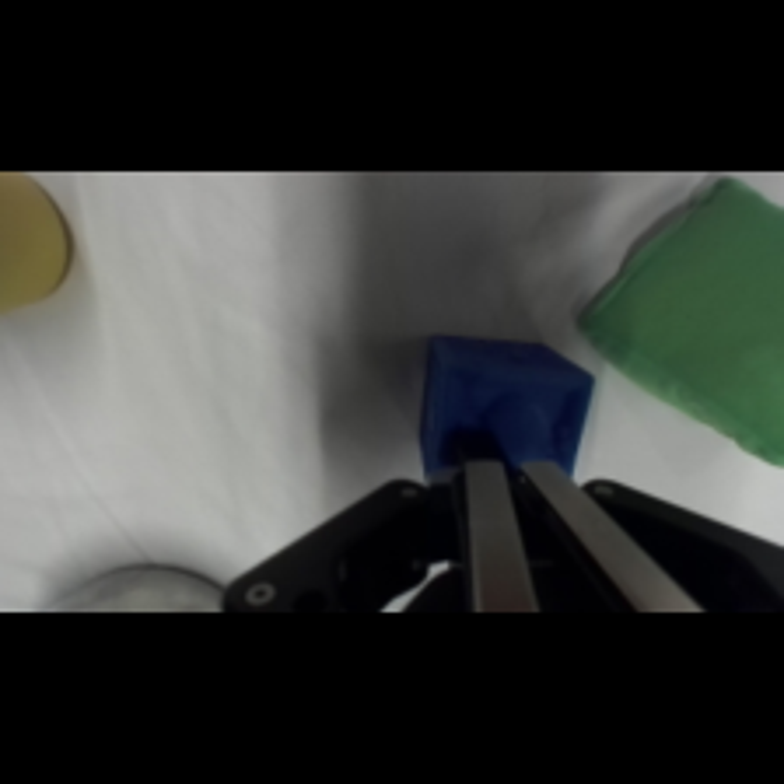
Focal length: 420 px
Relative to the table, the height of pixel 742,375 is 4.0 cm.
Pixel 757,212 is 1.8 cm above the table.
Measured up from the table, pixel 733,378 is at 3.9 cm.
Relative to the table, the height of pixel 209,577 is 0.0 cm.
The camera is 19.6 cm above the table.
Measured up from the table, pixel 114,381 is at 0.0 cm.
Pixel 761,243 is 2.4 cm above the table.
